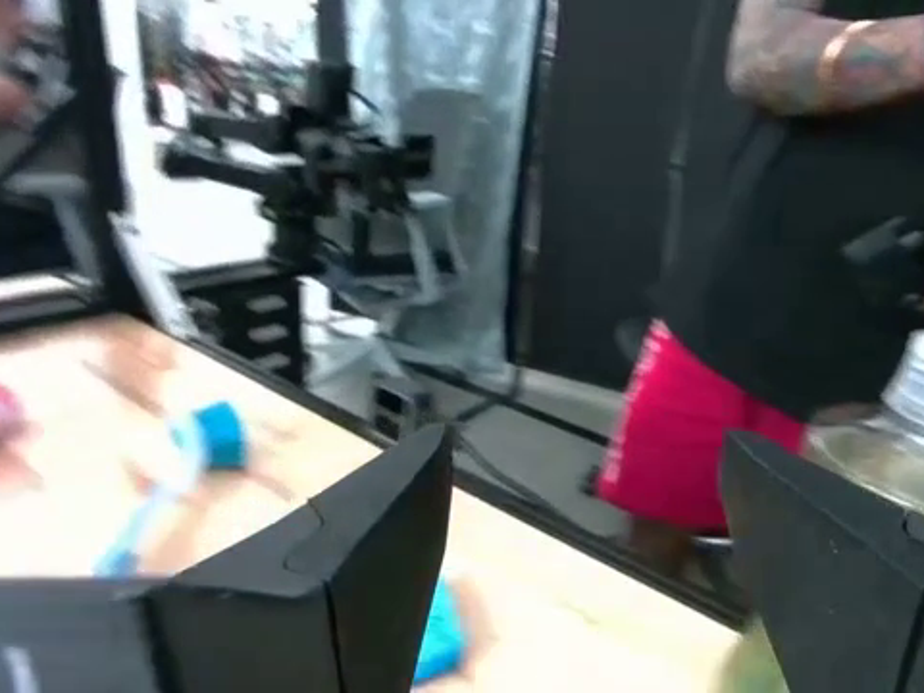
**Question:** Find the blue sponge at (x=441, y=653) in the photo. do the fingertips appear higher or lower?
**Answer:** higher

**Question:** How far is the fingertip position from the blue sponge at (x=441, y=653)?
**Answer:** 25.3 centimetres

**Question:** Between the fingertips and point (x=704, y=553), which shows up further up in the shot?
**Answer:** the fingertips

